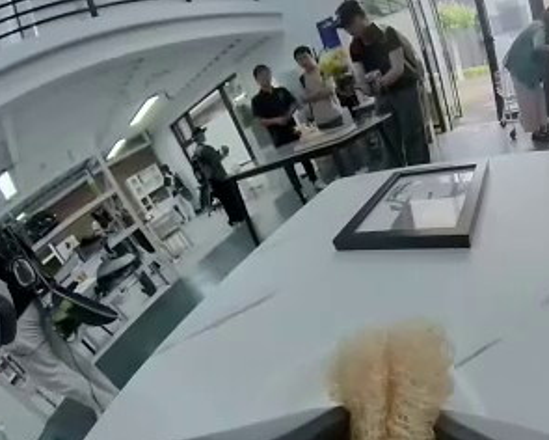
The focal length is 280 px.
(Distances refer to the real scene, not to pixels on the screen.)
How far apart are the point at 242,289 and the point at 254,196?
4681mm

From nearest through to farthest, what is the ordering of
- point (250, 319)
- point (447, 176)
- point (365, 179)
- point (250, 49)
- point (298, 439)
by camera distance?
point (298, 439), point (250, 319), point (447, 176), point (365, 179), point (250, 49)

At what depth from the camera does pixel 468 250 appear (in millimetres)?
202

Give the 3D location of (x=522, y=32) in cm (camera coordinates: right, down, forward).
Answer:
(200.7, -190.0, 174.0)

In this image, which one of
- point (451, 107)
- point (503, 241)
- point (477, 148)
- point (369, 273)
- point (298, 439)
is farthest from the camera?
point (451, 107)

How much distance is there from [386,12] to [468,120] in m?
2.025

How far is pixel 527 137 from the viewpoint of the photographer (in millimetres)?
2241

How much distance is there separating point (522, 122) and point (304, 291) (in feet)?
10.527

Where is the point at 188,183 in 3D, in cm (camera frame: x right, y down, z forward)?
(-171.1, -72.9, 601.8)

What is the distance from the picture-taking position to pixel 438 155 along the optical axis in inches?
113.53

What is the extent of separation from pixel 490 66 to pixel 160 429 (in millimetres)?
4486

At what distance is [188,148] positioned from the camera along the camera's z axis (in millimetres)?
5937

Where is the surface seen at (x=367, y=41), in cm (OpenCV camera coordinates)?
(52.8, -122.6, 174.2)

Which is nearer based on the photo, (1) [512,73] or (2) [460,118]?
(1) [512,73]

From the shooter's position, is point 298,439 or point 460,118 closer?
point 298,439

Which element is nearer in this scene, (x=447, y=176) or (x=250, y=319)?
(x=250, y=319)

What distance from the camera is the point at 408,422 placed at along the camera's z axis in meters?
0.065

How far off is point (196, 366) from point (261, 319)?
0.079 m

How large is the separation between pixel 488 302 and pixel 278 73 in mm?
5311

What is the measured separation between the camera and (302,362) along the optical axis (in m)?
0.195

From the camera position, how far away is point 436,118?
364.2 centimetres

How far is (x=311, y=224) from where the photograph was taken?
42.9 centimetres

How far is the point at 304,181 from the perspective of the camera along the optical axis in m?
3.909
